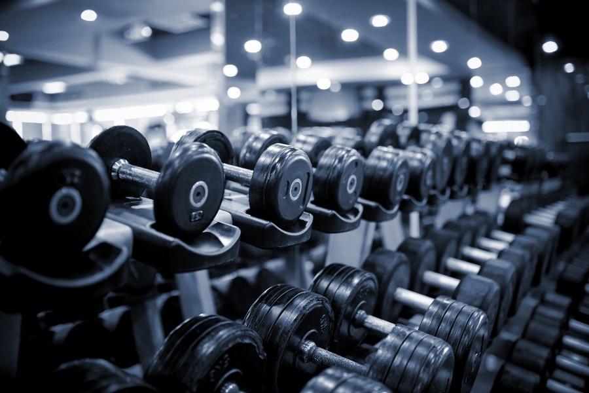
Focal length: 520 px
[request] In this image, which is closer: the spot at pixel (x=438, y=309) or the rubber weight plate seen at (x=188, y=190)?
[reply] The rubber weight plate seen at (x=188, y=190).
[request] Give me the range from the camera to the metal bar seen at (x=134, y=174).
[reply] 99.5 centimeters.
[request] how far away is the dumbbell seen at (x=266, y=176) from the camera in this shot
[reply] 101.8 centimeters.
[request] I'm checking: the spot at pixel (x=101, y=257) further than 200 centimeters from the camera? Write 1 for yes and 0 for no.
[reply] 0
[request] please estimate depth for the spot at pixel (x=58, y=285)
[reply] 75.4 centimeters.
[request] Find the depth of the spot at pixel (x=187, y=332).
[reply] 94.0 centimeters.
